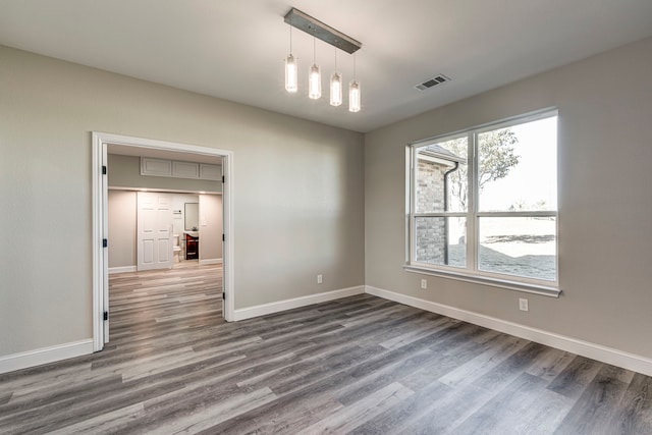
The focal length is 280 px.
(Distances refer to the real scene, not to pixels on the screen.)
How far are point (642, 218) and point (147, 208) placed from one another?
8.68m

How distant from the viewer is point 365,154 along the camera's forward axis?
502cm

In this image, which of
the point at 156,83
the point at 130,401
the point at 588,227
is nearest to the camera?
the point at 130,401

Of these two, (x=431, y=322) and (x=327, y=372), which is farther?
(x=431, y=322)

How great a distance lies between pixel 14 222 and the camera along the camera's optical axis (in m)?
2.48

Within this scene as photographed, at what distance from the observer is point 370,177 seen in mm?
4926

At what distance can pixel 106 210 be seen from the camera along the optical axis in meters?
2.94

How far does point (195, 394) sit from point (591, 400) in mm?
2841

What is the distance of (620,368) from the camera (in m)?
2.43

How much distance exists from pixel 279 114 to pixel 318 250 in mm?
2085

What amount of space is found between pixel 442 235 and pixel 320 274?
190 centimetres

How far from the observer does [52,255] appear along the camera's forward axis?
8.61 ft

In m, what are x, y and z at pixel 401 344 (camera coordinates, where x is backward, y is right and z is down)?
(-2.93, 0.78, 1.31)

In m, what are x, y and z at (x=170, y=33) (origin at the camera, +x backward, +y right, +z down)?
(-2.31, -1.26, -1.50)

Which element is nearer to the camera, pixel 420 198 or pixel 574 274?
pixel 574 274

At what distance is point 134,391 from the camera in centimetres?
213

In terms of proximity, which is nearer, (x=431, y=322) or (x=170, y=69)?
(x=170, y=69)

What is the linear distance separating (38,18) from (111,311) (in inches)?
137

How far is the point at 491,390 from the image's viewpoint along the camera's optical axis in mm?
2146

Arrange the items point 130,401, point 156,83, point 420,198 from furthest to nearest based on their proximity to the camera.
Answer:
point 420,198 → point 156,83 → point 130,401

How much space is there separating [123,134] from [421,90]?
10.8ft

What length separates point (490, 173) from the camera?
3432 millimetres

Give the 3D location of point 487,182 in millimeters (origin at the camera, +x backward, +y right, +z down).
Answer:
(-3457, 1961, -421)
